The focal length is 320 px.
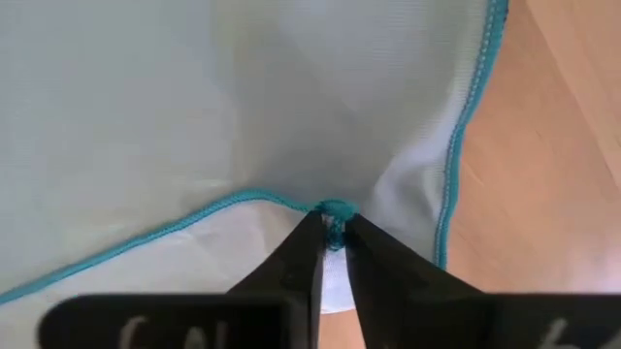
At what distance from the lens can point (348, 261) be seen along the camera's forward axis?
9.9 cm

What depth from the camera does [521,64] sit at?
123 mm

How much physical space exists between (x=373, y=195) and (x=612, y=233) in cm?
13.2

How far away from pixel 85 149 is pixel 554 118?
204 mm

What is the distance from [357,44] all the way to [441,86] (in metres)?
0.04

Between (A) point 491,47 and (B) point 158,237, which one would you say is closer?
(A) point 491,47

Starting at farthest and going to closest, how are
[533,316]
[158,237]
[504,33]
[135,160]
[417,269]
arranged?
[158,237]
[135,160]
[504,33]
[417,269]
[533,316]

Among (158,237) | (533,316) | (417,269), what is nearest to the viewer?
(533,316)

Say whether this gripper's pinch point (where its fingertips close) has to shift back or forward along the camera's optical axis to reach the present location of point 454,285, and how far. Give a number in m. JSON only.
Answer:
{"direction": "back", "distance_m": 0.048}

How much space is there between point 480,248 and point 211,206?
0.468 feet

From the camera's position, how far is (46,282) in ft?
0.57

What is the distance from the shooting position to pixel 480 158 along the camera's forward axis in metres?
0.14

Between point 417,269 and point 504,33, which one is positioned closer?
point 417,269

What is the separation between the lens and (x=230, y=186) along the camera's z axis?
147 millimetres

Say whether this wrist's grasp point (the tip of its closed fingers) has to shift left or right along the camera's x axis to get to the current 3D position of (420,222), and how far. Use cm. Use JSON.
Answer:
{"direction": "right", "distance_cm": 4.6}

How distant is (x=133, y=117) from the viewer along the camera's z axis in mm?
131

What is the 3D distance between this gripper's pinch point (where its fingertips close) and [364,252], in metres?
0.03

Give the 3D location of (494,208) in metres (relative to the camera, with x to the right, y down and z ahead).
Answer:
(0.093, 0.017, 0.156)

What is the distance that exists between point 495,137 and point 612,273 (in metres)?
0.12

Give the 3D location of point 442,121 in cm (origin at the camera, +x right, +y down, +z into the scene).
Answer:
(5.7, -2.3, 13.4)

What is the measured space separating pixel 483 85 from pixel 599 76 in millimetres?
47

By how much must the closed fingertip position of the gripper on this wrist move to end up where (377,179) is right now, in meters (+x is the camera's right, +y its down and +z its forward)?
(0.022, -0.016, 0.037)

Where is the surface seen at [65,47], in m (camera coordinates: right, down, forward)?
(-0.091, -0.048, 0.117)

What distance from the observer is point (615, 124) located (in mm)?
135

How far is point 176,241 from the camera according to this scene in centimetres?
16.3

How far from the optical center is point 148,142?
5.36 inches

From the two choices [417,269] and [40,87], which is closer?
[417,269]
